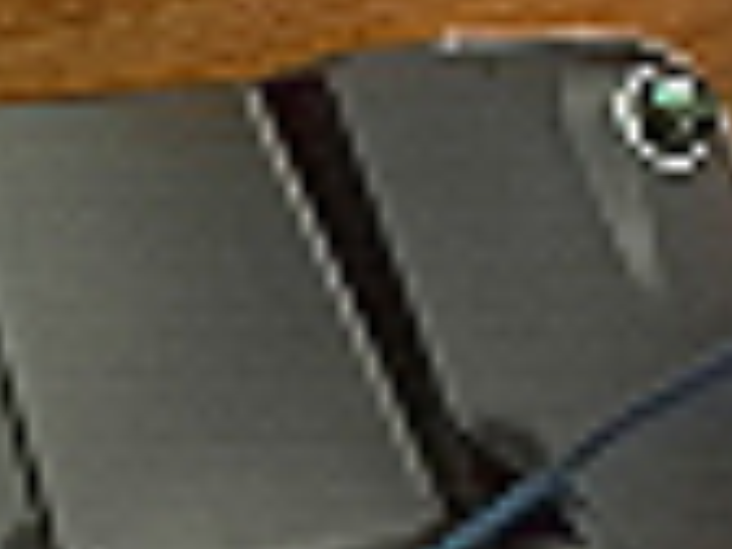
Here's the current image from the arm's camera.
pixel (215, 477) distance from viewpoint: 49 centimetres
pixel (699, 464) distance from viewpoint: 59 centimetres
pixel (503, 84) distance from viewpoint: 62 centimetres
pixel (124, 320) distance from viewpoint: 50 centimetres
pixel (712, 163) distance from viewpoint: 67 centimetres
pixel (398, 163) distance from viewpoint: 57 centimetres
